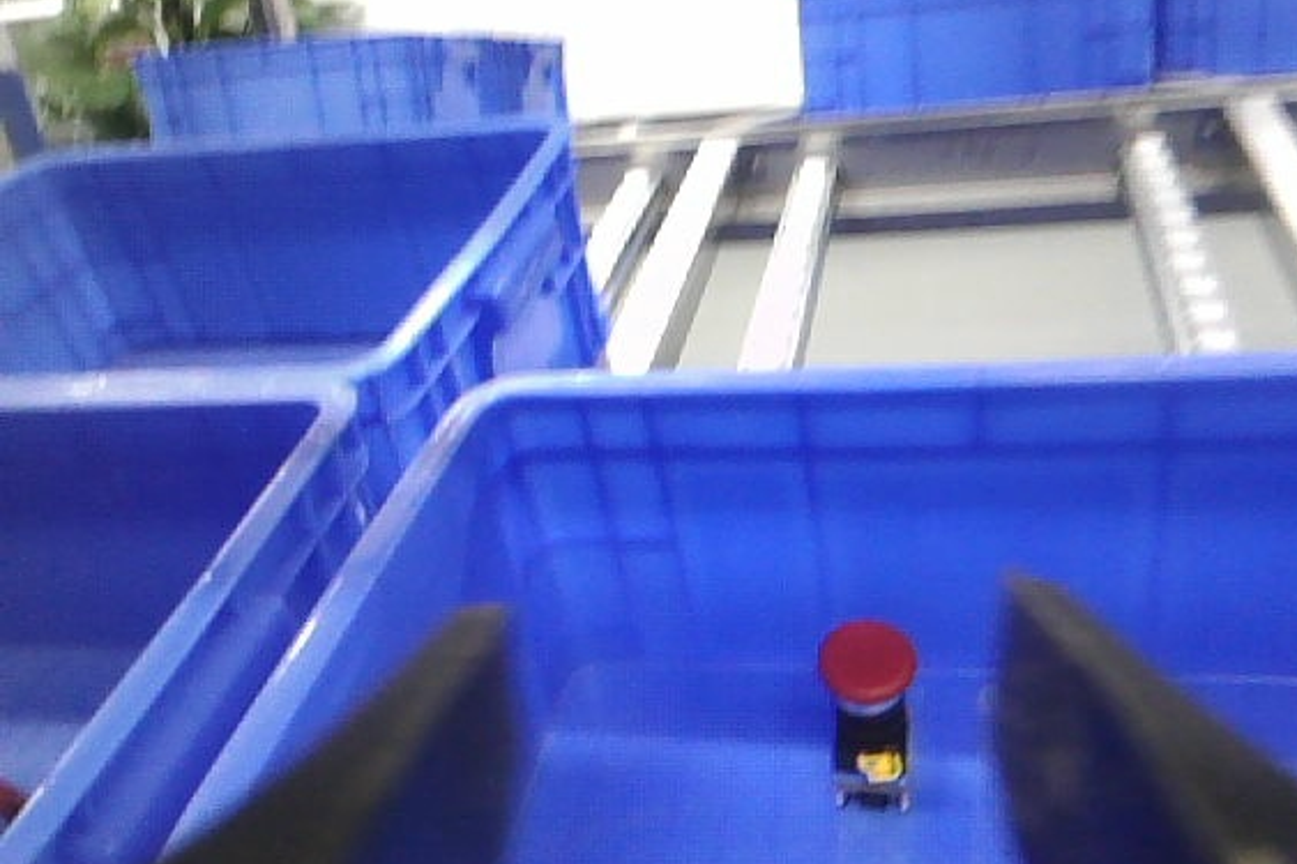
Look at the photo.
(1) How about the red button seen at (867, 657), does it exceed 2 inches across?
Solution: No
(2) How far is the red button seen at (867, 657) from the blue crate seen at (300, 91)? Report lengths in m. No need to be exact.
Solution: 1.35 metres
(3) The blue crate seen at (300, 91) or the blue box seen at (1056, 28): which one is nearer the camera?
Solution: The blue box
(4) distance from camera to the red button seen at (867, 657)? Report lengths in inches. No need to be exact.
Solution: 17 inches
